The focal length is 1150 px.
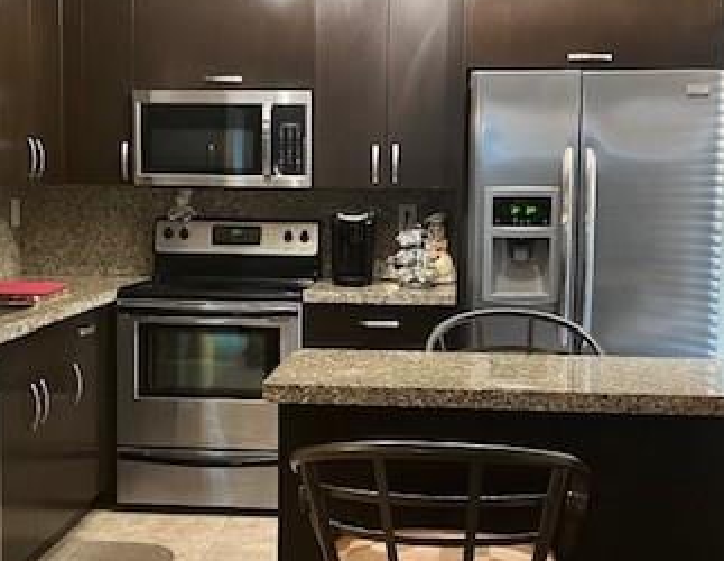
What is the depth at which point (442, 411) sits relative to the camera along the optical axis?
2.43 meters

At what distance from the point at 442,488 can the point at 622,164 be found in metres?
2.19

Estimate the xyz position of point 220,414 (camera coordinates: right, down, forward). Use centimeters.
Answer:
(-56, 53, 455)

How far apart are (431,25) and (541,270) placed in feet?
3.56

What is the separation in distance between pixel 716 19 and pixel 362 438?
8.71 ft

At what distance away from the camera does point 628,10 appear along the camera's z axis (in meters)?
4.39

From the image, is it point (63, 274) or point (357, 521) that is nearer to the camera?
point (357, 521)

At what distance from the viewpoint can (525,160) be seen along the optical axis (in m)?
4.34

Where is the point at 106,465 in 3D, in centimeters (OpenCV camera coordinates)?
(-102, 74, 455)

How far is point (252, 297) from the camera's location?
178 inches

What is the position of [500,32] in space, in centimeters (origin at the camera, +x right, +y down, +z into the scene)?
(52, -94, 441)

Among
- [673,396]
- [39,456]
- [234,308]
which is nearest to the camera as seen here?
[673,396]

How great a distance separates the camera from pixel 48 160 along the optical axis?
4.49 metres

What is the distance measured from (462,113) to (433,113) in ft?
0.55

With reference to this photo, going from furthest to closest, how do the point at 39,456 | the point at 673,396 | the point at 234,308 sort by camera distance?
the point at 234,308 > the point at 39,456 > the point at 673,396

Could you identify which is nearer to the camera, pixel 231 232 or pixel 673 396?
pixel 673 396

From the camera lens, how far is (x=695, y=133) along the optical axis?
14.1ft

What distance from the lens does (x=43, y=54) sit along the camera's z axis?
440 centimetres

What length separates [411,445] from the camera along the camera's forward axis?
184 centimetres

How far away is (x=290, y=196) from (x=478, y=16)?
1185mm

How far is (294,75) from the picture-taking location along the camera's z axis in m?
4.67

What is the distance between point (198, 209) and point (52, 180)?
0.73m

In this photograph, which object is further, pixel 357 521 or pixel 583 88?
pixel 583 88
